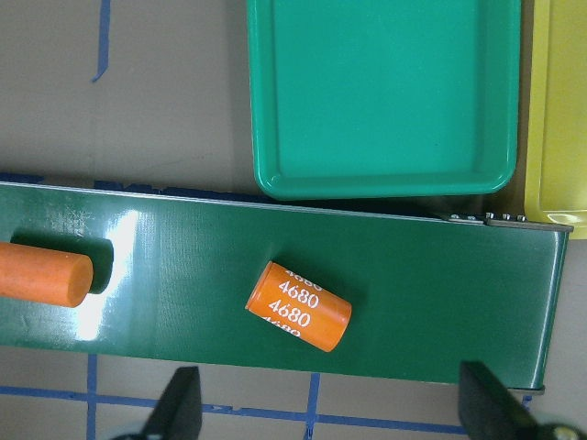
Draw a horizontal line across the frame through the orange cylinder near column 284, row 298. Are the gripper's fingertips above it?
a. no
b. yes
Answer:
a
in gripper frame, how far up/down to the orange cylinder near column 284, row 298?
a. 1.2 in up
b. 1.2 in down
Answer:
b
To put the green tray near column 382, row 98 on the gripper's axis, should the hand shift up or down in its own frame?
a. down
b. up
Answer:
b
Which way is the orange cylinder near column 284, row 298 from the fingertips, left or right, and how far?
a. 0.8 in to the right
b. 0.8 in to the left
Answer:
b
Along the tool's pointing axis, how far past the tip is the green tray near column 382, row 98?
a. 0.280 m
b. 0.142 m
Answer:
a
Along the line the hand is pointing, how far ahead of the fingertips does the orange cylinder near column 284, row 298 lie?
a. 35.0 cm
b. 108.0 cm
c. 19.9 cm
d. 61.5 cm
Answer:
c
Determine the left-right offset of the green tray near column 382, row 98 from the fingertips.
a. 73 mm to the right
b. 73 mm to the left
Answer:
a
